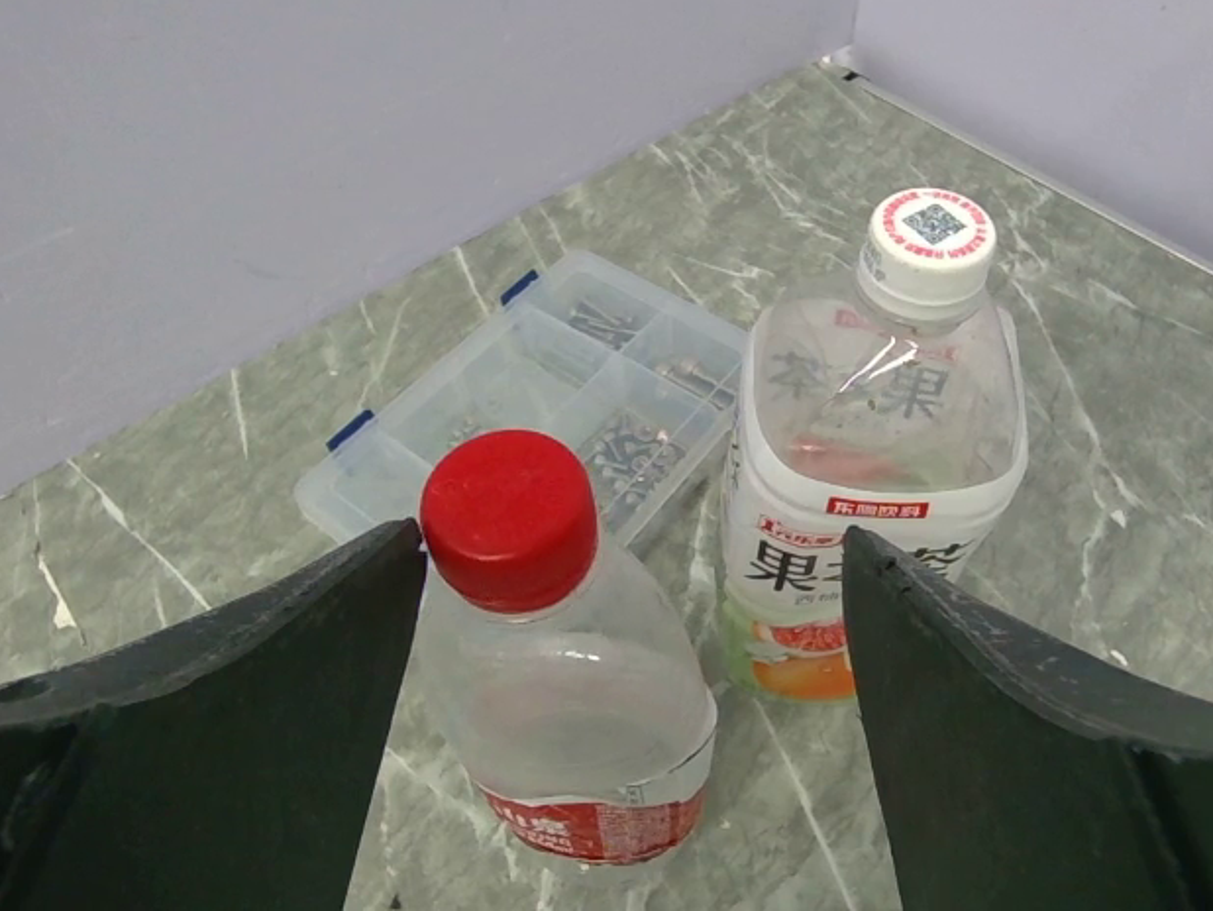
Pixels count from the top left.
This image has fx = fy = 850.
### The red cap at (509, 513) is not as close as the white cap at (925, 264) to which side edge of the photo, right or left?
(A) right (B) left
A

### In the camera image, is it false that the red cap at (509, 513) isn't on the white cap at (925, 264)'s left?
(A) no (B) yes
B

